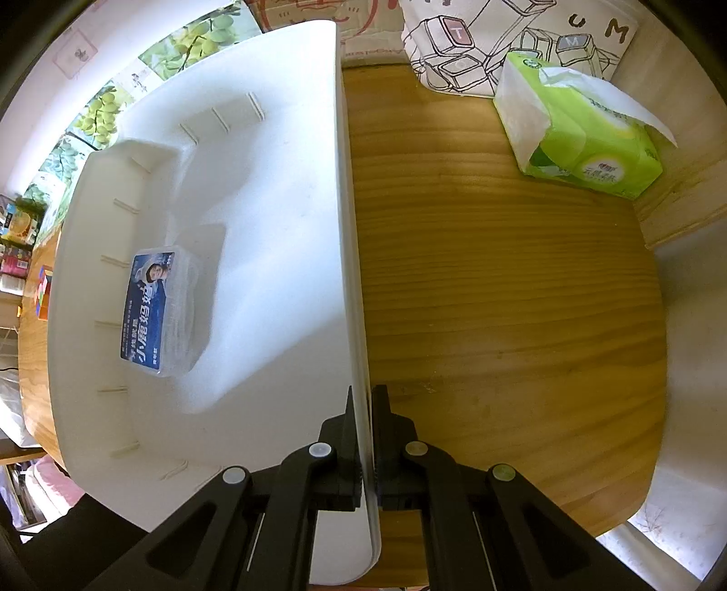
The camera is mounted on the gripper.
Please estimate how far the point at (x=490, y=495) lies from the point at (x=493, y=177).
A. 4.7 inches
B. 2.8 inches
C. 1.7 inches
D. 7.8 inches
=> D. 7.8 inches
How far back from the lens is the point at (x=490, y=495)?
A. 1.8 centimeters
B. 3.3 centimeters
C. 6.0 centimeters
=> C. 6.0 centimeters
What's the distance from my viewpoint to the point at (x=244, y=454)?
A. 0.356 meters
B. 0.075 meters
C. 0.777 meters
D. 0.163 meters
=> D. 0.163 meters
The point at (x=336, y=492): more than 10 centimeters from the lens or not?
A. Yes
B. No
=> B. No
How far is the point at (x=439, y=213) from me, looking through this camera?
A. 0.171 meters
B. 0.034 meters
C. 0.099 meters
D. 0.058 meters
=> A. 0.171 meters
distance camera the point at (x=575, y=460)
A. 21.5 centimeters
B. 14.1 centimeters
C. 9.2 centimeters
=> B. 14.1 centimeters
